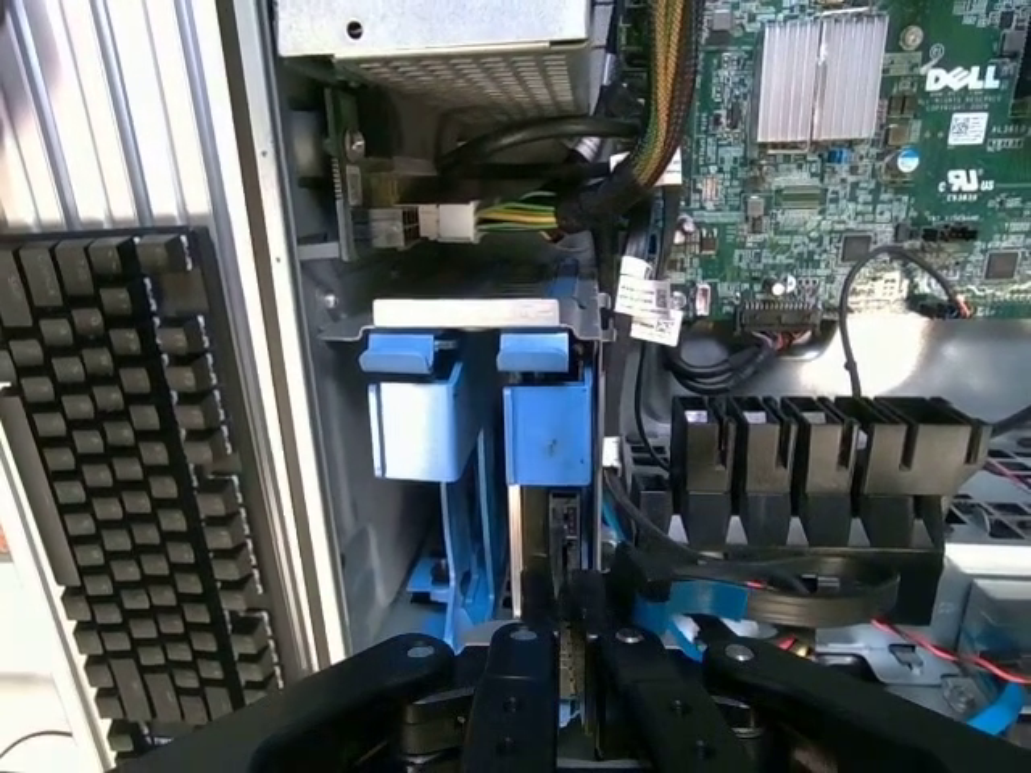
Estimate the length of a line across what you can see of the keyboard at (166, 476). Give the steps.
Actual size ≈ 12.6 cm
Opposite edges: (31, 503), (254, 459)
Size in pixels = √((254 - 31)² + (503 - 459)²) = 227 px
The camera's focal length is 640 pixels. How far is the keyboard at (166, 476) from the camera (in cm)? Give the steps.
Depth = focal length · actual size / size in pixels = 640 · 12.6 / 227 = 35.5 cm
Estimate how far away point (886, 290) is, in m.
0.264
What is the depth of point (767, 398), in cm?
24.2
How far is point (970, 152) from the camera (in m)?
0.249
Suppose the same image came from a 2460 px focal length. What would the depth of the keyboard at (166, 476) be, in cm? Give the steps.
Depth = focal length · actual size / size in pixels = 2460 · 12.6 / 227 = 136.5 cm
